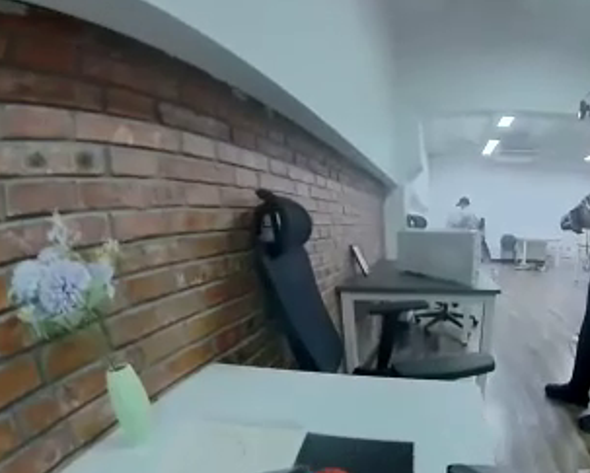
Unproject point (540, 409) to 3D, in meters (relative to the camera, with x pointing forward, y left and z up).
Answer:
(1.089, -1.387, -0.938)

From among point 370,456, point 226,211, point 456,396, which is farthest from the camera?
point 226,211

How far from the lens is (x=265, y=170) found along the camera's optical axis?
1014mm

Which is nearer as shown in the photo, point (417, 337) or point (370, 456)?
point (370, 456)

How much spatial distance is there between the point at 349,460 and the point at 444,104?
2.999 m

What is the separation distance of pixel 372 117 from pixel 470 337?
2.042 metres

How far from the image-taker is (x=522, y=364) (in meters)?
1.613

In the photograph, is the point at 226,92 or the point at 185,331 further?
the point at 226,92

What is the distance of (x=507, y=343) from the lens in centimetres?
200.0

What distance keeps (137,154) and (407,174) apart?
254.4 cm

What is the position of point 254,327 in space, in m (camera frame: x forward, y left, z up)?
(0.869, 0.129, -0.264)

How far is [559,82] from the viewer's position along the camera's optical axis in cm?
195.8

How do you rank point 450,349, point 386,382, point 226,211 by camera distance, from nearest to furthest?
1. point 386,382
2. point 226,211
3. point 450,349

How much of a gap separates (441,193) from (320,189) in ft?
11.630

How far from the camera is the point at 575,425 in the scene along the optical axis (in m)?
0.870

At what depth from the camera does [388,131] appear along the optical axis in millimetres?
2262

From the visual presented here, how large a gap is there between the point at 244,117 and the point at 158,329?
0.632 m

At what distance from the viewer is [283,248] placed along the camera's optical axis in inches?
30.31

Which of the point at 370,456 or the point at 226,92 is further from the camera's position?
the point at 226,92

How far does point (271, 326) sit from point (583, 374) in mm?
1719

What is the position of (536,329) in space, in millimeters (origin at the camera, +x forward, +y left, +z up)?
(2172, -2372, -808)

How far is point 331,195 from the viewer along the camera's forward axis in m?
1.526

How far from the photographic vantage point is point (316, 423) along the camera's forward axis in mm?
390
